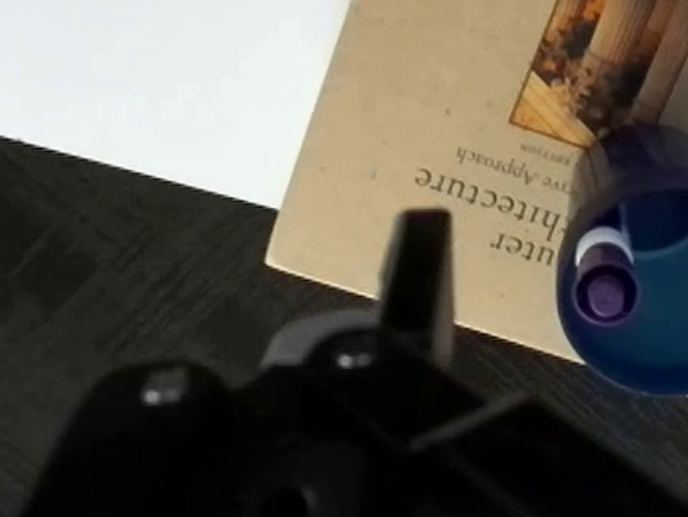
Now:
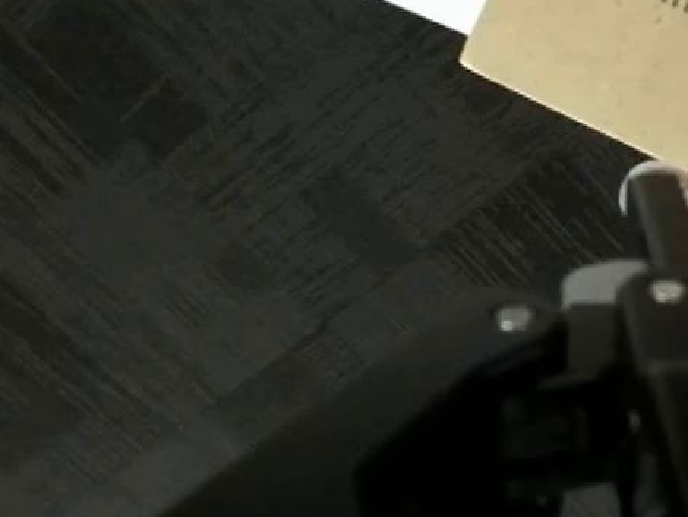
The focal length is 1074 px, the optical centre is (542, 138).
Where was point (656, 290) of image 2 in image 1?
on the gripper
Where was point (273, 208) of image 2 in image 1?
[172, 345]
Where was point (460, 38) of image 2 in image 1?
hidden
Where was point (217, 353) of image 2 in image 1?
hidden
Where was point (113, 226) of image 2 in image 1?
[11, 383]
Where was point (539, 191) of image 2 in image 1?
hidden
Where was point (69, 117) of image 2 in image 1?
out of view
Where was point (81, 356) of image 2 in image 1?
out of view
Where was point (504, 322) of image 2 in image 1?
on the gripper
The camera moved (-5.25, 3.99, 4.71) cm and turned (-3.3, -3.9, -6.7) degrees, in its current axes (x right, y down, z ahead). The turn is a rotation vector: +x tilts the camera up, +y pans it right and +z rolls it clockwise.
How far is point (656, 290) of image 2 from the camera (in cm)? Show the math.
Same point in image 1: it moves with the camera, so can't triangulate
Estimated depth ≈ 12.8 cm
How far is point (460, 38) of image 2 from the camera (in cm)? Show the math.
Same point in image 1: hidden, so can't triangulate
Estimated depth ≈ 112.1 cm
